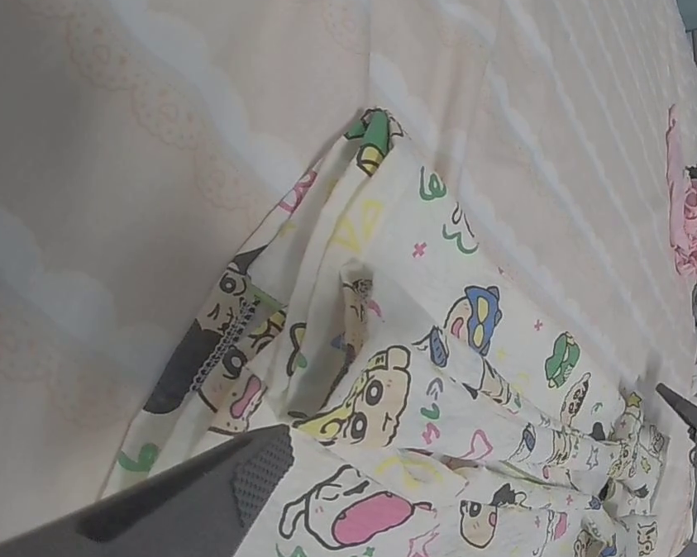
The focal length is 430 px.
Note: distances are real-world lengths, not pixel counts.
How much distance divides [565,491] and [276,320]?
26.6 centimetres

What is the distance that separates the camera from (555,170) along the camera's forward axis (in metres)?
0.30

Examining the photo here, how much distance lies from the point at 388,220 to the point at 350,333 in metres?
0.05

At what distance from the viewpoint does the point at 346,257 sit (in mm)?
152

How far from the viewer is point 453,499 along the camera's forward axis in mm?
178

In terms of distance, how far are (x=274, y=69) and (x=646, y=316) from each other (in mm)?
546

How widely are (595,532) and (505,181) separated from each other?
33.0cm

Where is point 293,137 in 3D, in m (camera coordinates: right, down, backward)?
(-0.022, -0.052, -0.161)

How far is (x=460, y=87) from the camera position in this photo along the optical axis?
0.21 metres

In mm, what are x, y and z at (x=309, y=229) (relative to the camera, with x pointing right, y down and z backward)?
(-14, -17, -156)

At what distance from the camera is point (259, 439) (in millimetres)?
94

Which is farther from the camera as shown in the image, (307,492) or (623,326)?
(623,326)

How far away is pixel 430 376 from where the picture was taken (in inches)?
6.74

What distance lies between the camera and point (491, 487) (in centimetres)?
21.6

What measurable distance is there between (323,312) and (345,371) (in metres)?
0.02

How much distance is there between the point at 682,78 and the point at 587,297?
0.83 meters

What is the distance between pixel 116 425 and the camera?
5.02 inches

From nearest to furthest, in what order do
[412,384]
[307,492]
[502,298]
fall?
[307,492] → [412,384] → [502,298]

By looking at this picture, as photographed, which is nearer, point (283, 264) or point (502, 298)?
point (283, 264)

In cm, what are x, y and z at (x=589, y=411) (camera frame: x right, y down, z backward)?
(21.5, 13.1, -35.1)

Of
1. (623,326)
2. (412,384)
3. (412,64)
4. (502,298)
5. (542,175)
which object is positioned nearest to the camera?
(412,384)

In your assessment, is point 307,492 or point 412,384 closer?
point 307,492

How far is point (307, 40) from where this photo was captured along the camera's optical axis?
0.16 meters
